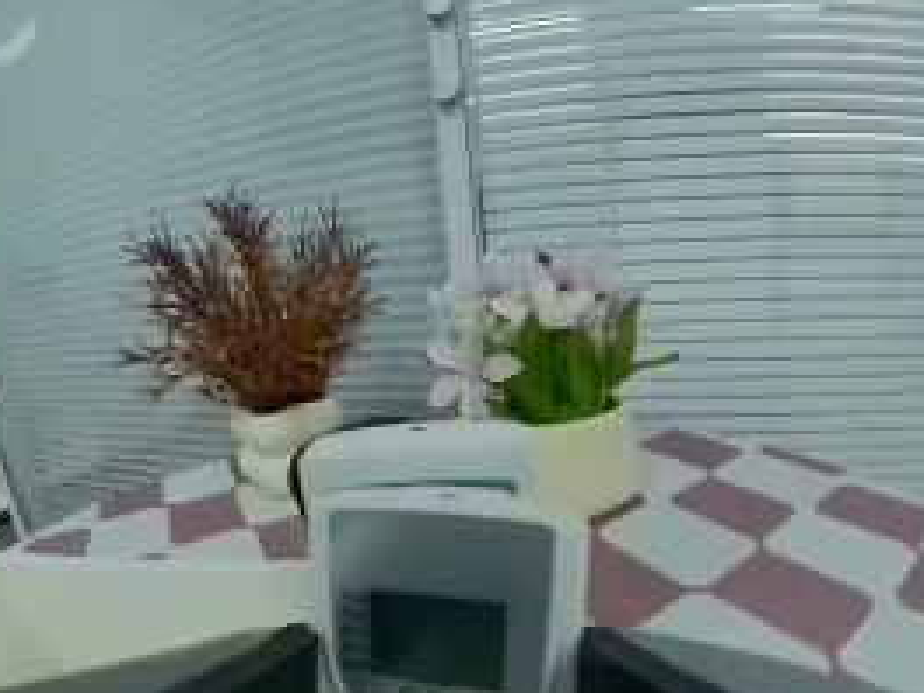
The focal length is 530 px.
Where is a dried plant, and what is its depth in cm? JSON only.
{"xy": [257, 313], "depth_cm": 41.1}
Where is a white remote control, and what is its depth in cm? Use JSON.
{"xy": [449, 600], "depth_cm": 8.3}
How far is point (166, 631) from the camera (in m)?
0.18
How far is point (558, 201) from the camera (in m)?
0.55
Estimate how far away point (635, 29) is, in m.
0.48
